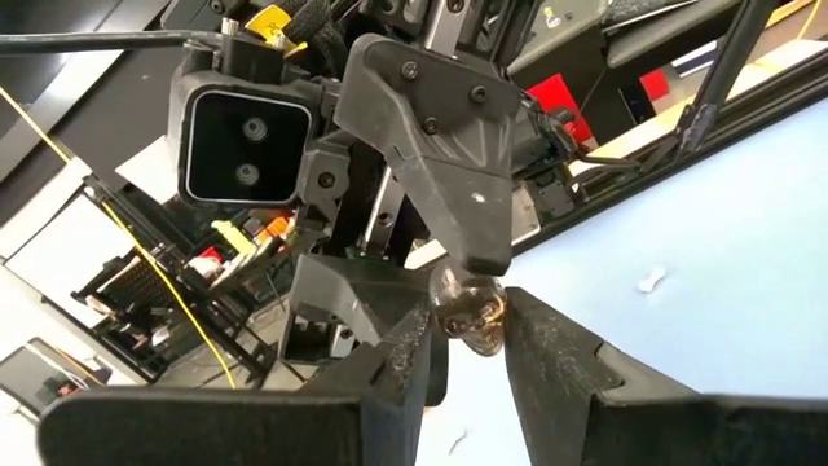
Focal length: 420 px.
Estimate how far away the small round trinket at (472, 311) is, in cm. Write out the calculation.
True size ≈ 1.8 cm
Opposite edges: (431, 297), (503, 322)
Size in the image = √((503 − 431)² + (322 − 297)²) = 76 px
Depth = focal length × true size ÷ size in the image = 420 × 1.8 ÷ 76 = 9.9 cm
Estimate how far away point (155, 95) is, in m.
2.993
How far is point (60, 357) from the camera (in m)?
3.599
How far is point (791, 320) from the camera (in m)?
0.266
